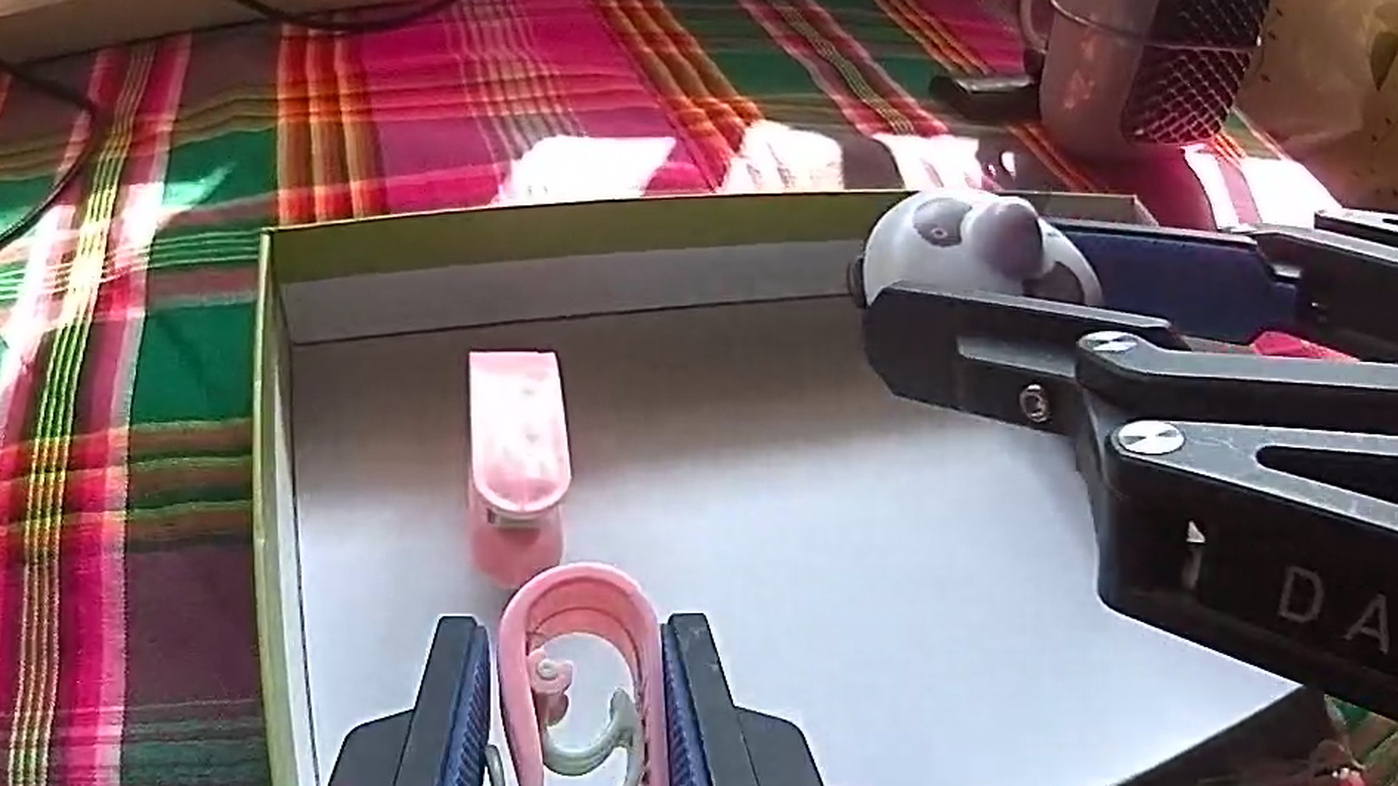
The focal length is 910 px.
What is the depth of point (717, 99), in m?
0.30
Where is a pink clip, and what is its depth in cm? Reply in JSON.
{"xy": [513, 390], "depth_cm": 17.4}
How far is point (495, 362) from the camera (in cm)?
17.9
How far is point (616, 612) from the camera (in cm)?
11.7
